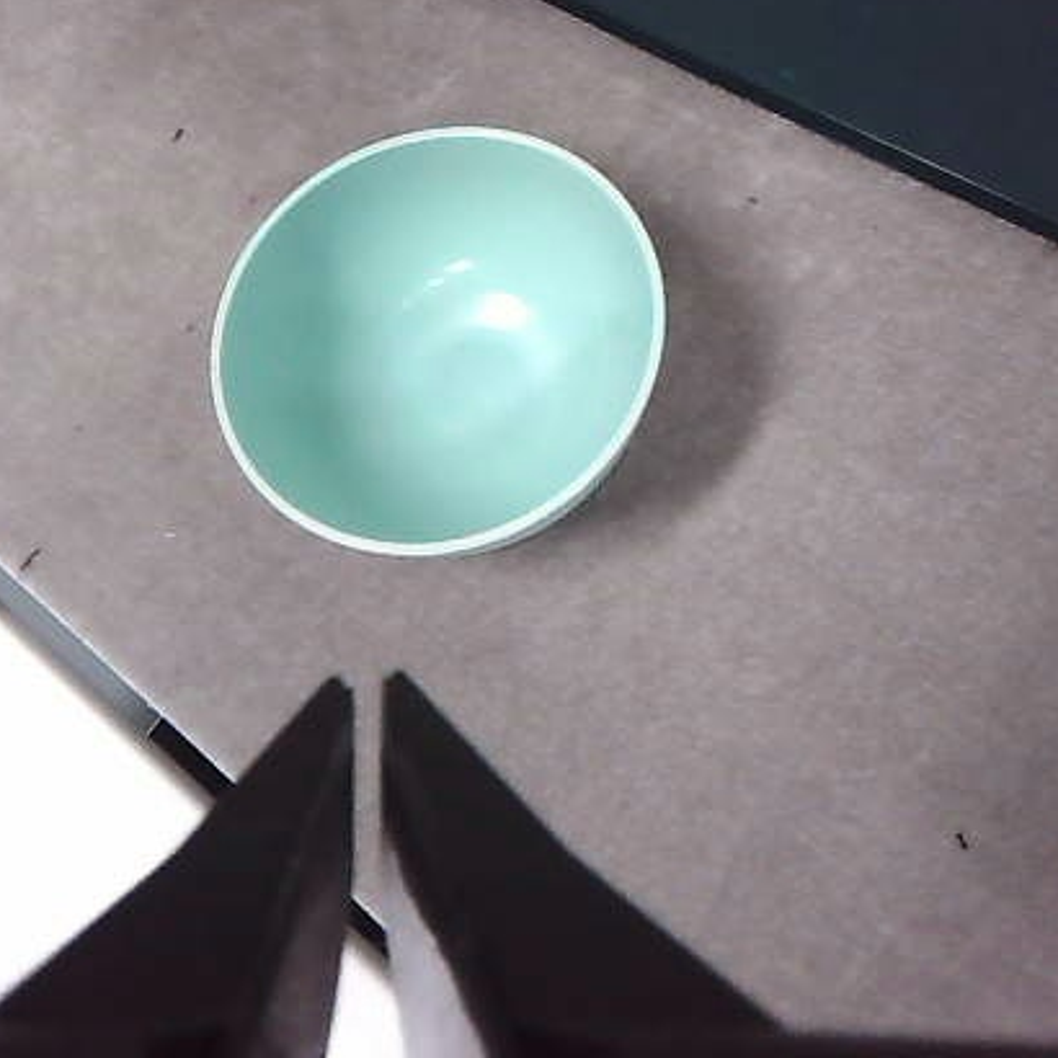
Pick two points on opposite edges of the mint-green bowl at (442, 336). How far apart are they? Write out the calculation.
True span ≈ 12.3 cm
Opposite edges: (212, 341), (664, 341)
Span in pixels = 664 − 212 = 452 px
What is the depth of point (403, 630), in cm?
33.5
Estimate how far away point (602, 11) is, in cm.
37.5
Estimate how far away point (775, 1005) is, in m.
0.278
